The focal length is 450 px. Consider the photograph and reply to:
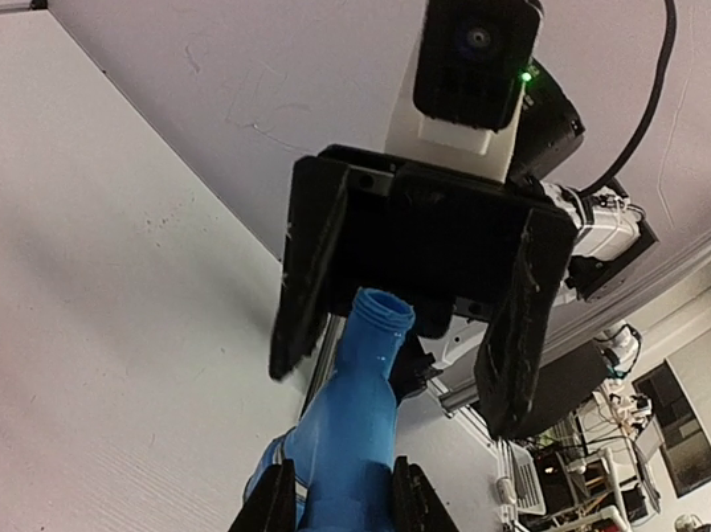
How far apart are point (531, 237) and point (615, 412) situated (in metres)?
2.844

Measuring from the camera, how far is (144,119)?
610 mm

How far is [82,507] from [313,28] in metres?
0.608

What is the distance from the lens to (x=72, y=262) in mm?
392

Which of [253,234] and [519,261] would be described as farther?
[253,234]

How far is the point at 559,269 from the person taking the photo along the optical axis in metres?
0.136

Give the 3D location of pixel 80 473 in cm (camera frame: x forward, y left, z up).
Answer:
(29.0, 22.0, -16.9)

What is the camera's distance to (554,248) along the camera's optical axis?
0.462 feet

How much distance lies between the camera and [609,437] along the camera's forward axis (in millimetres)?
2339

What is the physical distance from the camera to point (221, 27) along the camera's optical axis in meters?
0.564

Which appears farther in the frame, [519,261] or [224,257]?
[224,257]

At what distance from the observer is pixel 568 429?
2540 mm

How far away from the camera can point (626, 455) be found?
214.0 centimetres

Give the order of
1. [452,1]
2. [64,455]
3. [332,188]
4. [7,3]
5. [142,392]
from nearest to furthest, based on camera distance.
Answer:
1. [452,1]
2. [332,188]
3. [64,455]
4. [142,392]
5. [7,3]

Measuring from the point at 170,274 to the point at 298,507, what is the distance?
1.535ft

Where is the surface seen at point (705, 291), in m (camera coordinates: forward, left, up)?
(4.829, -4.714, -0.388)

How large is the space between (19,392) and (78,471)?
8.0 cm

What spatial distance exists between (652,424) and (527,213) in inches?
113.41

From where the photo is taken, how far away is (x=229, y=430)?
443mm

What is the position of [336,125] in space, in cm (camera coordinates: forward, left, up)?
(61.8, 2.6, 20.0)

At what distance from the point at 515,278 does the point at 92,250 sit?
432 millimetres

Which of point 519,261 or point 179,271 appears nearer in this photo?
point 519,261

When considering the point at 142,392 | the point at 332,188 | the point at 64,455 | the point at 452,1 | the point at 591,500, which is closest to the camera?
the point at 452,1
